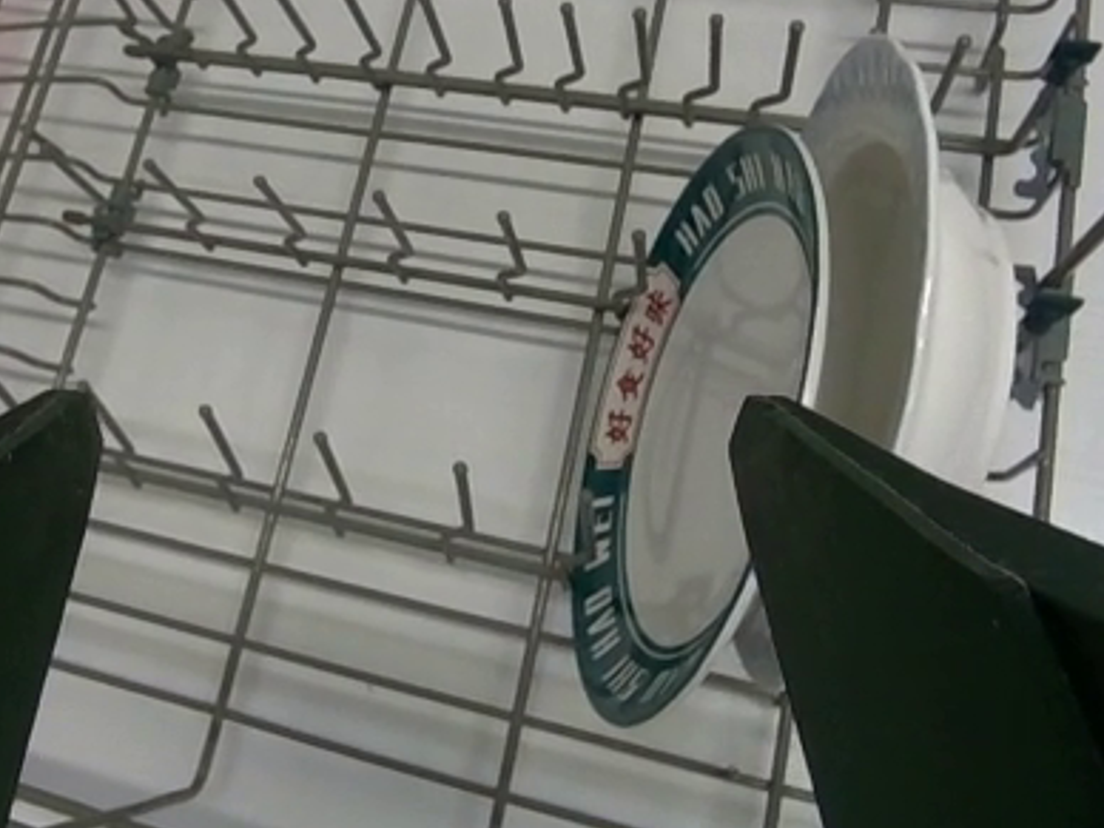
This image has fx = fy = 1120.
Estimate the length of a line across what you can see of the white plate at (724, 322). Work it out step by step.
True span ≈ 17.3 cm
Edges: (607, 718), (788, 134)
Span in the image = sqrt((788 - 607)^2 + (718 - 134)^2) = 611 px
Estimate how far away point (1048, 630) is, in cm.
7.5
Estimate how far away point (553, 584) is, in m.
0.411
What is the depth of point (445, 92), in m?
0.484
